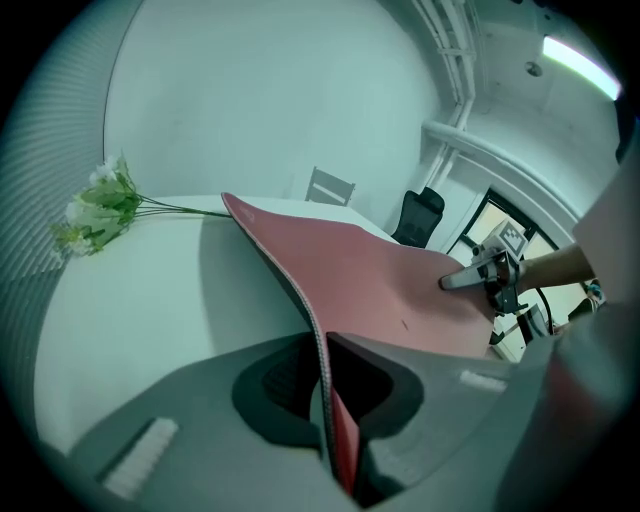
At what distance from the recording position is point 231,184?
0.884m

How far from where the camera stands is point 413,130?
1.464 m

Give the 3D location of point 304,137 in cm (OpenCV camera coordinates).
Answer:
(-13.4, -87.9, 95.3)

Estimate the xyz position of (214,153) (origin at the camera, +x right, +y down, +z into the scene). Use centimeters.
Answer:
(-64.4, -61.0, 68.6)

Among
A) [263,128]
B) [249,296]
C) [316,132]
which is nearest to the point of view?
[249,296]

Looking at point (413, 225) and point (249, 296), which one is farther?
point (413, 225)

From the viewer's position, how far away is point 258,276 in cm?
19.2

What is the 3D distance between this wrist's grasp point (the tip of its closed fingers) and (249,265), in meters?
0.148

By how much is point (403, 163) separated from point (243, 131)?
1.998m

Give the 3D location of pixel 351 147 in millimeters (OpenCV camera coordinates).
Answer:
(271, -1015, 1230)

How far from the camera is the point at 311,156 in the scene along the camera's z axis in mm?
1093

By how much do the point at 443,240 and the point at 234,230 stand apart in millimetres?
2786

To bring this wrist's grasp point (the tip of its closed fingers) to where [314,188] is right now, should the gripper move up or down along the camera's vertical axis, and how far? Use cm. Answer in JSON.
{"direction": "up", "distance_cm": 53.8}

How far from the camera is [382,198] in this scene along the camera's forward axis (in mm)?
2038

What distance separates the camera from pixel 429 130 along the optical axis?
1.502 metres

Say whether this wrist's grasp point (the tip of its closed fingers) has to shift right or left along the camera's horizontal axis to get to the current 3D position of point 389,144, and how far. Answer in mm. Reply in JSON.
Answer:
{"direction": "right", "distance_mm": 765}

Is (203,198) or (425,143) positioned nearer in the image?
(203,198)

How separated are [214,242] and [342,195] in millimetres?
830

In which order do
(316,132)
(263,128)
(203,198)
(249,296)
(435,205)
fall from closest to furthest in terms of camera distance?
(249,296) < (203,198) < (263,128) < (316,132) < (435,205)

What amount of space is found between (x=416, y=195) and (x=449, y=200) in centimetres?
127.1

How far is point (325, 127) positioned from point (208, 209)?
1178 millimetres

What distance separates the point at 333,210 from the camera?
0.547m

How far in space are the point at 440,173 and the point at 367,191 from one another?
50.40 inches

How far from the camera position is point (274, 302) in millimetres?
172

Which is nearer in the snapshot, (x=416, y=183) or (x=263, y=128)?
(x=263, y=128)

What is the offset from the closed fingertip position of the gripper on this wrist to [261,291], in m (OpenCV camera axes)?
(-0.083, -0.009, 0.066)

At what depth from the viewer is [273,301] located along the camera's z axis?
6.78 inches
